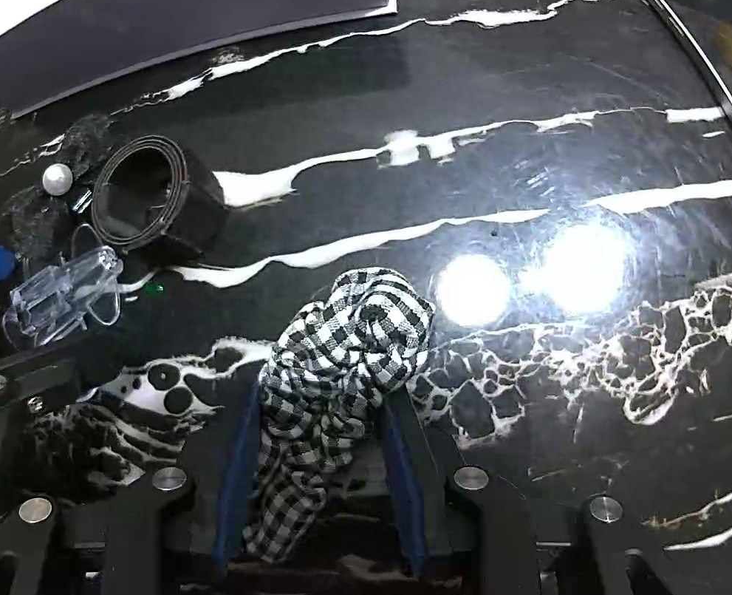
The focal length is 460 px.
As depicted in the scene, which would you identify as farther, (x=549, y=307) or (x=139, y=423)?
(x=139, y=423)

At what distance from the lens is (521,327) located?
0.129 metres

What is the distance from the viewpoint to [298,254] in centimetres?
14.5

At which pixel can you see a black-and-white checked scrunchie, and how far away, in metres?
[351,349], 0.106 metres

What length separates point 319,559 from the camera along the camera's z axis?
0.130m

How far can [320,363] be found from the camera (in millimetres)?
108

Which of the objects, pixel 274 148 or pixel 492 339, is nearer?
pixel 492 339

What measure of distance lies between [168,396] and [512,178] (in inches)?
5.40

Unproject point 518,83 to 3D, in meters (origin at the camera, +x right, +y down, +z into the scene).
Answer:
(0.054, -0.072, 0.138)

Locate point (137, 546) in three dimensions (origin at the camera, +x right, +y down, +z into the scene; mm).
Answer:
(-33, 38, 55)

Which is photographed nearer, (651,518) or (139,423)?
(651,518)

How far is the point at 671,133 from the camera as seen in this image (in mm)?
125

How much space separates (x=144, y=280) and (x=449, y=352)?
0.112 metres

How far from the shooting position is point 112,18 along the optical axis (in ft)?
0.453

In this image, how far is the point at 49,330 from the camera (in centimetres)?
14.3

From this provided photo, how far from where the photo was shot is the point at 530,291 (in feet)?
0.424

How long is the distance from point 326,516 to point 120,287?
114 mm

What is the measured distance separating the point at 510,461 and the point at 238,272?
0.347 feet
